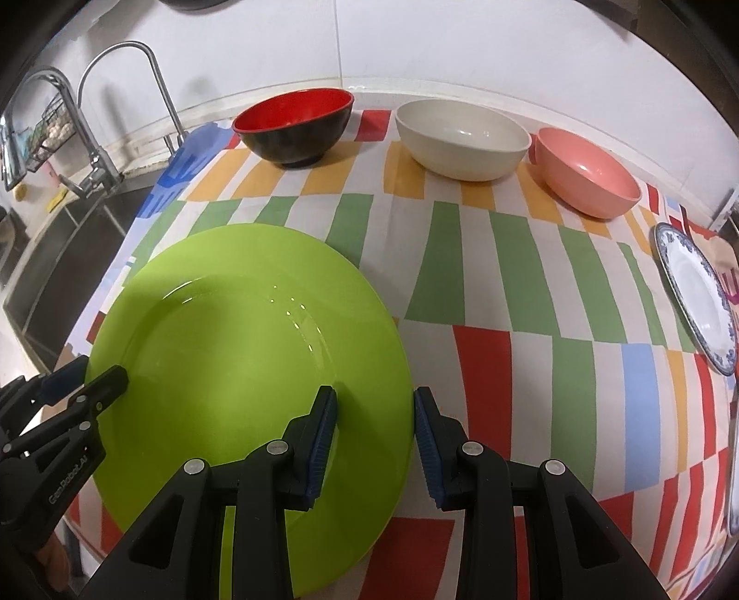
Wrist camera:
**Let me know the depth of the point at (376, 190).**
About 22.9 cm

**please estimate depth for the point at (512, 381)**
About 14.7 cm

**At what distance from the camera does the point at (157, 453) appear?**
About 11.7 cm

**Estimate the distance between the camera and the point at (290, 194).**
About 23.4 cm

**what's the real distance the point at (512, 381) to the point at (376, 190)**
About 18.5 cm

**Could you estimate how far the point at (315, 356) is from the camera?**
About 14.0 cm

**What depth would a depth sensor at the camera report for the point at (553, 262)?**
About 18.9 cm

